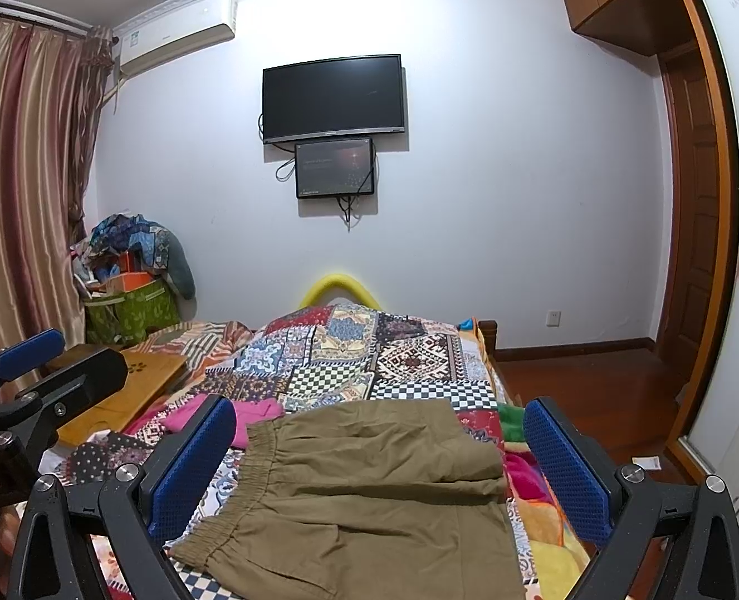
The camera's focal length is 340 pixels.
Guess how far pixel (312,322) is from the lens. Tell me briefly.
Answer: 1027mm from the camera.
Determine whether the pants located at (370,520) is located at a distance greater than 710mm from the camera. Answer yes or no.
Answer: No.
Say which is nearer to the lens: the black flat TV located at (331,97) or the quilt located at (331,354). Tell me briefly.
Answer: It's the quilt.
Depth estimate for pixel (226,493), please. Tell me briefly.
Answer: Estimated at 422mm.
